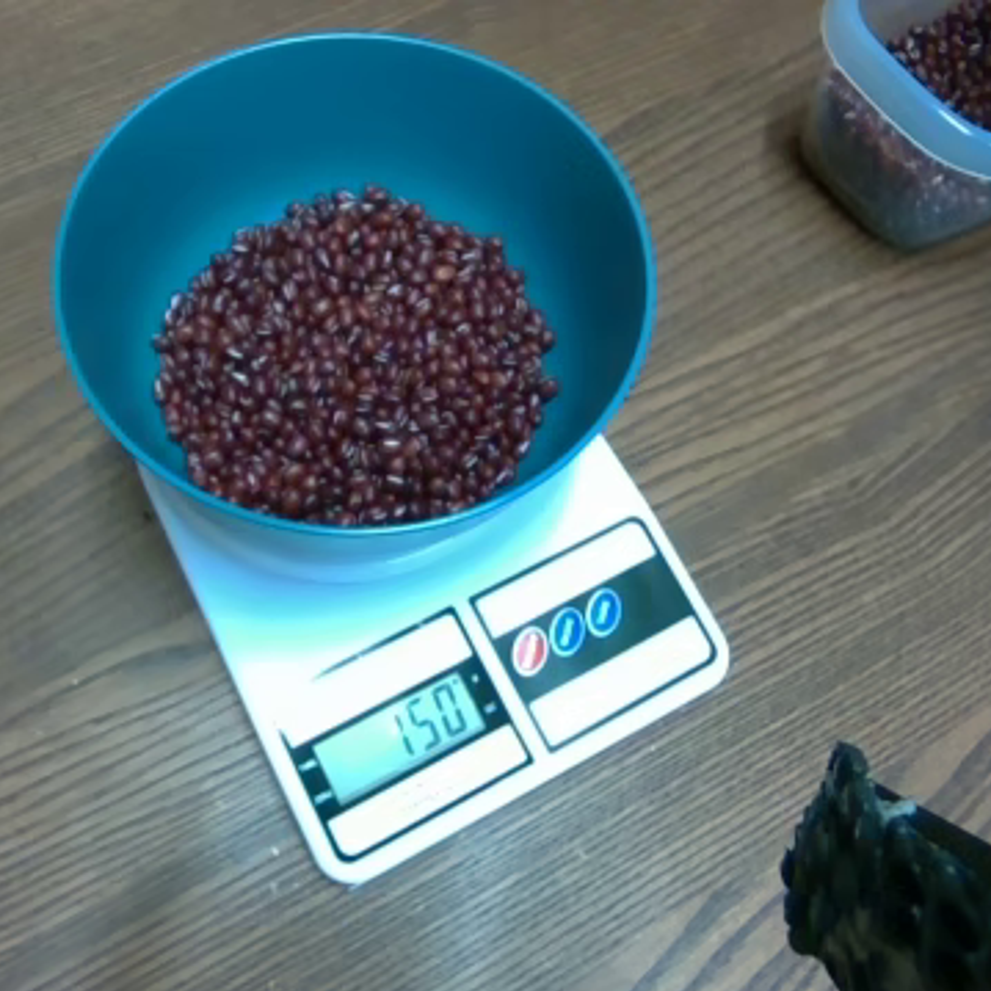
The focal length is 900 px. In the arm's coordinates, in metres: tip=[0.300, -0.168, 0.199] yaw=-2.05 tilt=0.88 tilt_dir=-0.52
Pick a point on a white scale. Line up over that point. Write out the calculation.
White scale: pixel (451, 672)
Going straight down, the gripper lands at: (357, 870)
Error right in the image ≈ 0.029 m
Error up in the image ≈ 0.060 m
Image right, in the arm's axes = (cos(yaw), sin(yaw)) = (cos(-2.05), sin(-2.05)) = (-0.461, -0.887)
Image up, in the arm's axes = (-sin(yaw), cos(yaw)) = (0.887, -0.461)
Move = error right × image right + error up × image up = 0.029 × (-0.461, -0.887) + 0.060 × (0.887, -0.461) = (0.040, -0.053) m
New position = tip + move = (0.300, -0.168) + (0.040, -0.053) = (0.340, -0.221) m
Length of the move = √(0.040² + (-0.053)²) = 0.066 m
Lined up before moving (within 0.02 m)? 0.066 ≥ 0.02, so no
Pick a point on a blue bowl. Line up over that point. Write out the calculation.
Blue bowl: pixel (321, 111)
Going straight down, the gripper lands at: (357, 870)
Error right in the image ≈ -0.017 m
Error up in the image ≈ 0.230 m
Image right, in the arm's axes = (cos(yaw), sin(yaw)) = (cos(-2.05), sin(-2.05)) = (-0.461, -0.887)
Image up, in the arm's axes = (-sin(yaw), cos(yaw)) = (0.887, -0.461)
Move = error right × image right + error up × image up = -0.017 × (-0.461, -0.887) + 0.230 × (0.887, -0.461) = (0.212, -0.091) m
New position = tip + move = (0.300, -0.168) + (0.212, -0.091) = (0.512, -0.259) m
Length of the move = √(0.212² + (-0.091)²) = 0.231 m
Lined up before moving (within 0.02 m)? 0.231 ≥ 0.02, so no
